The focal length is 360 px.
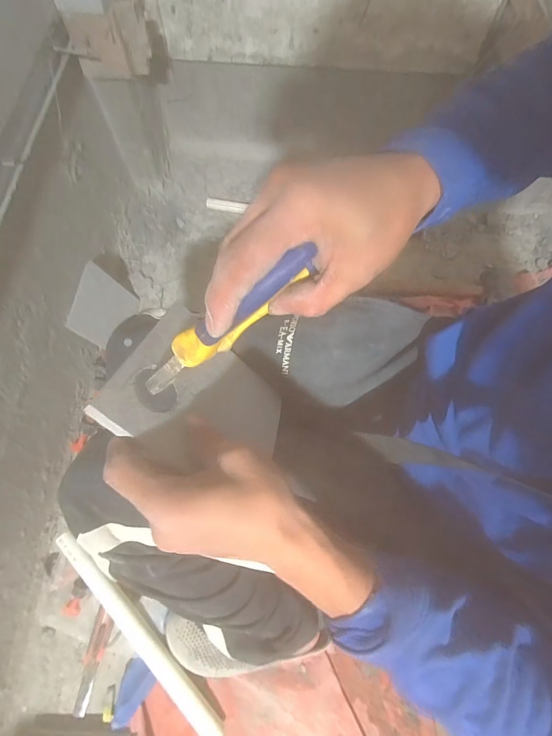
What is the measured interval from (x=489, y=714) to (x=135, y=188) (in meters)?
1.08

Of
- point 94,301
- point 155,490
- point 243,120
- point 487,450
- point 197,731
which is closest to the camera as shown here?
point 155,490

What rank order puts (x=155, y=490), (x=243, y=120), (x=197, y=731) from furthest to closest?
(x=243, y=120)
(x=197, y=731)
(x=155, y=490)

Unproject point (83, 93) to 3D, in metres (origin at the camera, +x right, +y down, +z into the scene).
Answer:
(-0.369, -0.527, 0.694)

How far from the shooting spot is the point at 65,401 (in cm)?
68.7

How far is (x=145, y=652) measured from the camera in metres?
0.57

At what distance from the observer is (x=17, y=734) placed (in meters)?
0.56

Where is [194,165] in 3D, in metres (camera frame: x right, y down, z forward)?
(-0.239, -0.591, 1.054)

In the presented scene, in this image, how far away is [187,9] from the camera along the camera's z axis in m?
0.72

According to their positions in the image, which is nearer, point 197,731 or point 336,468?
point 336,468

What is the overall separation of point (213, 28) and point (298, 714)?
1.27m

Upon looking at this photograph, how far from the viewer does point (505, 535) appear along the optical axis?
29.0cm

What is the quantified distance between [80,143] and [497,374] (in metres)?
0.81

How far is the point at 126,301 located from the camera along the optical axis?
827mm

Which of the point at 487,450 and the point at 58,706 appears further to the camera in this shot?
the point at 58,706

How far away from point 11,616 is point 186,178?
102.5cm

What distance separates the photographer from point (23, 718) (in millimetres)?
568

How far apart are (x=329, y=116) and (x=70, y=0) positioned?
1.933 feet

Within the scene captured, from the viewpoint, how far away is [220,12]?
2.382 feet

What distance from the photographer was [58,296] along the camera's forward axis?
0.65m

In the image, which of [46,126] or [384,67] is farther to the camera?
[384,67]

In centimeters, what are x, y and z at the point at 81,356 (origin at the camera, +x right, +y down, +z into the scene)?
(-39.5, -2.4, 73.7)

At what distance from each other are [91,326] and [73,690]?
63.1cm
